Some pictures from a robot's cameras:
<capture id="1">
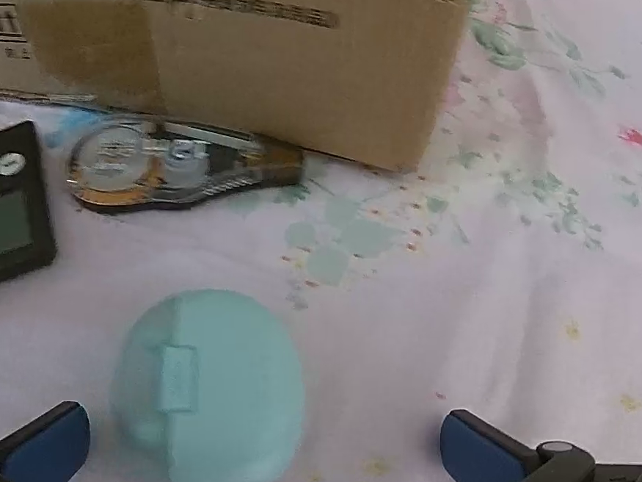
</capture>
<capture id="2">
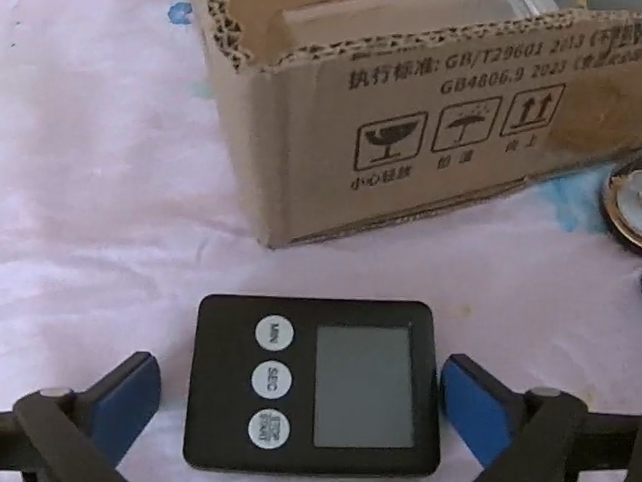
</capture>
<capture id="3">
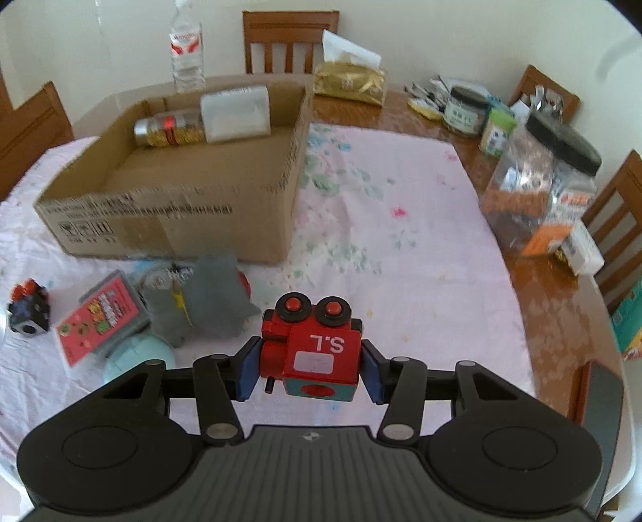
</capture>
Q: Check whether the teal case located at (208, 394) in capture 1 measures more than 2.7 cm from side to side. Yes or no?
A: yes
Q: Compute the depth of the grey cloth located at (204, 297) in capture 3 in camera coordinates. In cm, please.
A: 18.5 cm
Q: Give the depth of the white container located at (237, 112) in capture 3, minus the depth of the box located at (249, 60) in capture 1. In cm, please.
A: 15.2 cm
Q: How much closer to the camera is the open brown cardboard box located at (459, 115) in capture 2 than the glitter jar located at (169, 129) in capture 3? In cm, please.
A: 16.8 cm
